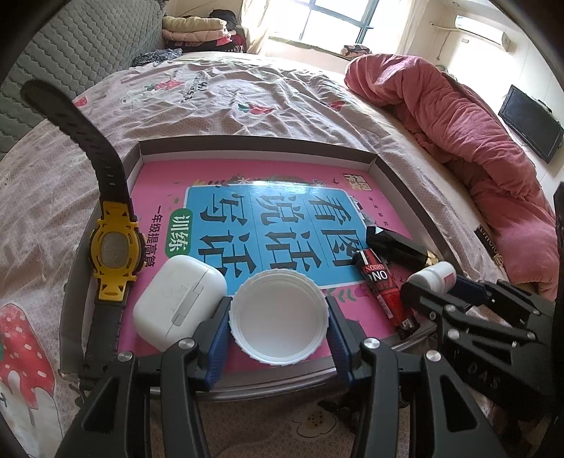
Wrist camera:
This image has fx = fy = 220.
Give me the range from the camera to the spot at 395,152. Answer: 34.7 cm
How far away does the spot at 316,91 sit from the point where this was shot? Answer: 53.7 cm
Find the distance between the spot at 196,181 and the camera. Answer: 19.6 cm
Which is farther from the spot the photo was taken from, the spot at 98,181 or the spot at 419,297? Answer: the spot at 419,297
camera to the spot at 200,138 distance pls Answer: 20.3 cm
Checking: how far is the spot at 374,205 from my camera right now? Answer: 23.3 cm
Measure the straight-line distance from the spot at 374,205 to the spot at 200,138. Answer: 21.0 cm
